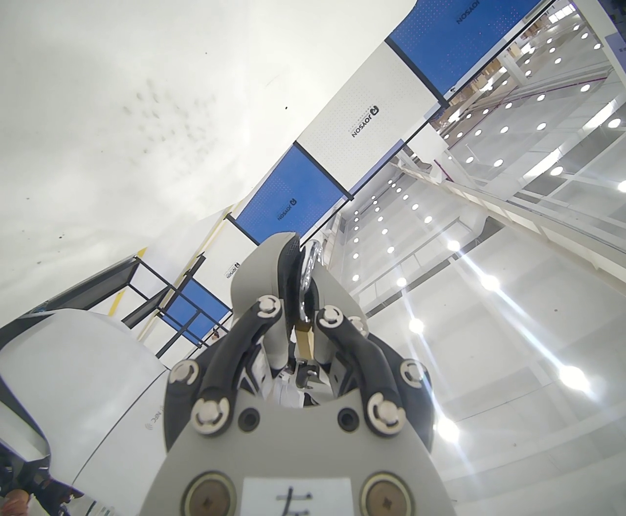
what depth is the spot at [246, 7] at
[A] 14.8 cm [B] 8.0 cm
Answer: [A] 14.8 cm
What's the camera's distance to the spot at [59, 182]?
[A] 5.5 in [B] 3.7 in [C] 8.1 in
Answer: [A] 5.5 in
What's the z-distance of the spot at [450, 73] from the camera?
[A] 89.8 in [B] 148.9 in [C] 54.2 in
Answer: [A] 89.8 in
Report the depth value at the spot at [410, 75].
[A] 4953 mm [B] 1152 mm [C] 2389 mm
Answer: [C] 2389 mm
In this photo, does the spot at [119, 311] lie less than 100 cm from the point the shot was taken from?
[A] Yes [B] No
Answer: [B] No
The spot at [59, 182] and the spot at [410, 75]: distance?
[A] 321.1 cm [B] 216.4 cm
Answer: [A] 321.1 cm
